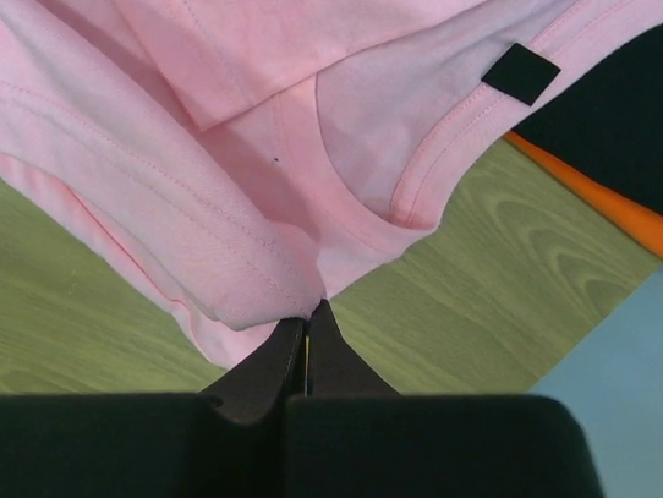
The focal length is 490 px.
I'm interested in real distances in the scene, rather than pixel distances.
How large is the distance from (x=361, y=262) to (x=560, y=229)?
4.52 inches

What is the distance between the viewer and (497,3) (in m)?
0.156

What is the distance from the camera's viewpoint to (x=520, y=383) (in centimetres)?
29.4

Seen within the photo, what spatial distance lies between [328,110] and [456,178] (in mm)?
60

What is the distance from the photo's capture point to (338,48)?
0.175 metres

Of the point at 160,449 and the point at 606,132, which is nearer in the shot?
the point at 160,449

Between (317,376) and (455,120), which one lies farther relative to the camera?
(455,120)

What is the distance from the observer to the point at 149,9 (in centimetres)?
17.3

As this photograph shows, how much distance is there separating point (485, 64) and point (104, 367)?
0.221 meters

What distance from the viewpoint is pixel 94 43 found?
17.6 cm

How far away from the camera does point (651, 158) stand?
198 millimetres

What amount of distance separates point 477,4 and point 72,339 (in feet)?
0.739

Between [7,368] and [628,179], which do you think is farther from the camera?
[7,368]

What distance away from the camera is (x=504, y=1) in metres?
0.156

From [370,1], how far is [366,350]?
6.81 inches

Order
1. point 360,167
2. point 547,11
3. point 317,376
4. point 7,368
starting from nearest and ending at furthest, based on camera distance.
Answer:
point 317,376
point 547,11
point 360,167
point 7,368

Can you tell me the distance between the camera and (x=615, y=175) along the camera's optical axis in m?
0.202

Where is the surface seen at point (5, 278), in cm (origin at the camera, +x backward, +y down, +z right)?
(-21.5, 1.3, -14.7)

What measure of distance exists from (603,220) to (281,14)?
0.646ft

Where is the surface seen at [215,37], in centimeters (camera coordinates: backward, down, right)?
(-17.9, -7.9, -4.3)

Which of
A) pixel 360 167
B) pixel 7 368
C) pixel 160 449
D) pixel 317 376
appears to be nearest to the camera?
pixel 160 449

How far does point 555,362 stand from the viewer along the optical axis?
0.961 feet

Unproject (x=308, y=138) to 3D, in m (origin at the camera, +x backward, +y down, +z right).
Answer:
(-0.201, -0.046, -0.009)
